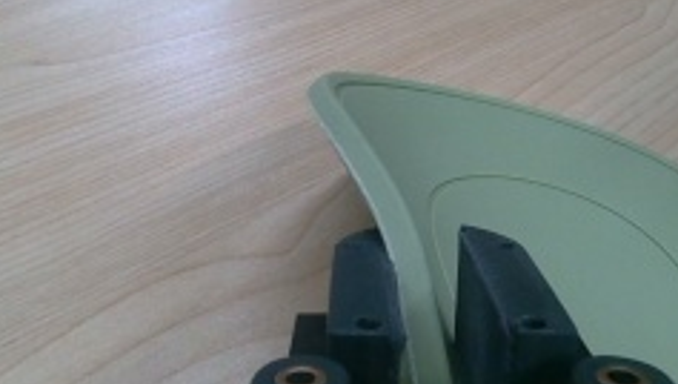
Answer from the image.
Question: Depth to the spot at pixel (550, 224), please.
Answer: 172 mm

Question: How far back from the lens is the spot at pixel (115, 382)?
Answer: 142 mm

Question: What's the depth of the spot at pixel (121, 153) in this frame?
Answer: 190 mm

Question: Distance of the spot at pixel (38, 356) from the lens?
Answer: 144 mm

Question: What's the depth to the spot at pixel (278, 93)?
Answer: 217 mm

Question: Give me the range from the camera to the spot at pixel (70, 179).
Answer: 181 mm

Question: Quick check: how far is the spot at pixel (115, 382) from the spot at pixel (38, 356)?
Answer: 19 mm

